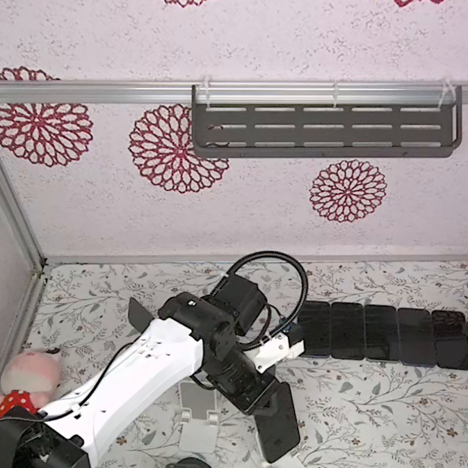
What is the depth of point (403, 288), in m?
1.189
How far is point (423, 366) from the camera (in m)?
1.047
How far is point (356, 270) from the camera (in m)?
1.228
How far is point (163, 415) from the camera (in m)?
0.982
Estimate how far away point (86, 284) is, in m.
1.202
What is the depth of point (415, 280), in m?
1.200
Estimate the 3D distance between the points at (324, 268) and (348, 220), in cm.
12.3
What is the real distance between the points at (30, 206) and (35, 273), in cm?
18.6
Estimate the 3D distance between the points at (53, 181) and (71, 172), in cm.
5.2
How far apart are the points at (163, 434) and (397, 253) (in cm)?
71.1
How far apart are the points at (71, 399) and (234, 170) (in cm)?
72.8
